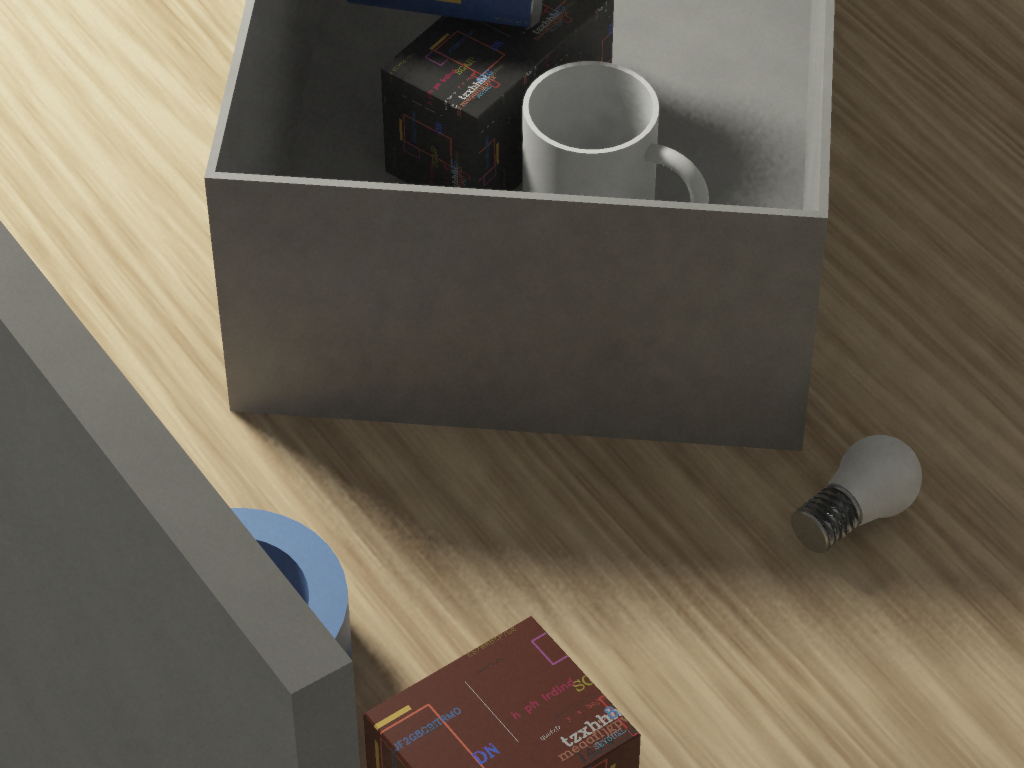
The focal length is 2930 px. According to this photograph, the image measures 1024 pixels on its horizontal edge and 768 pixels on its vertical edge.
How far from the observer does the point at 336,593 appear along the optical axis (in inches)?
54.92

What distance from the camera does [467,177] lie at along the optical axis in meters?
1.607

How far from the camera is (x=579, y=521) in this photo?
1486mm

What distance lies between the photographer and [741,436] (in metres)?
1.514

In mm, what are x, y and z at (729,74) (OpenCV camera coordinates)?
(127, -181, 1708)

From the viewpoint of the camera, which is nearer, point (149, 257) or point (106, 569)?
point (106, 569)

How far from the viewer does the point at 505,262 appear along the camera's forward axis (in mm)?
1434

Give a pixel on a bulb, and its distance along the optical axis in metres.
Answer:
(860, 492), 1.456 metres

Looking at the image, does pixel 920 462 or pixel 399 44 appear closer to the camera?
pixel 920 462

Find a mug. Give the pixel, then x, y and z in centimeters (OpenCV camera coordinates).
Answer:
(593, 122), at (4.5, -14.5, 162.3)

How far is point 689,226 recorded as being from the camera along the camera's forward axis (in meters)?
1.404

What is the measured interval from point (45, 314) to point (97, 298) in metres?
0.697

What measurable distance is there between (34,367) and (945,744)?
0.641m

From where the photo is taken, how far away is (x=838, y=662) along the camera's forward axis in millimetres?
1427

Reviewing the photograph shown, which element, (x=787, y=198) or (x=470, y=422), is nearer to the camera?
(x=470, y=422)

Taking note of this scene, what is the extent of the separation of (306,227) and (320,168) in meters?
0.231

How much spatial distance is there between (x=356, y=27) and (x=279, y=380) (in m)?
0.306

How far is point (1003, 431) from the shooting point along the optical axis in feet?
5.008

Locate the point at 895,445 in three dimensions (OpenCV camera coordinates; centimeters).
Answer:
(19.2, 3.1, 146.7)
